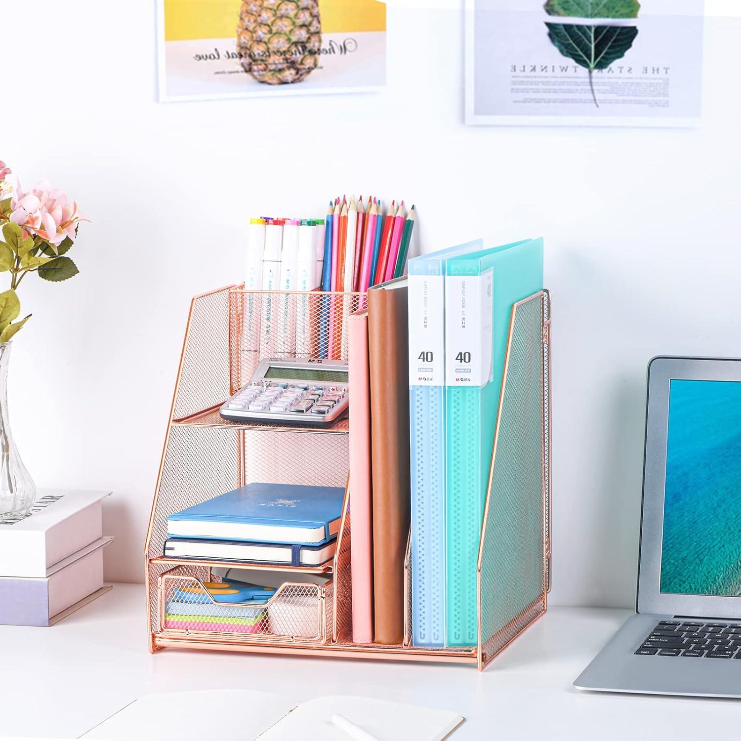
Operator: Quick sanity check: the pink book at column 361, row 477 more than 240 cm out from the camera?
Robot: No.
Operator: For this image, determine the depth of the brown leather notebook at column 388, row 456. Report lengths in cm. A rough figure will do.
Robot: 120 cm.
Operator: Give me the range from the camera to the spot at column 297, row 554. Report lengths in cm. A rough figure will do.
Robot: 122 cm.
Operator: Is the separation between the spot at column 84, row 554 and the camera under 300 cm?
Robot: Yes.
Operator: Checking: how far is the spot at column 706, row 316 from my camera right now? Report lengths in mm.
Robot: 1329 mm.
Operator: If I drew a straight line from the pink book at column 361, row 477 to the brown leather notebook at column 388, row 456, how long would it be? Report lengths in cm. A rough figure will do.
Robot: 3 cm.
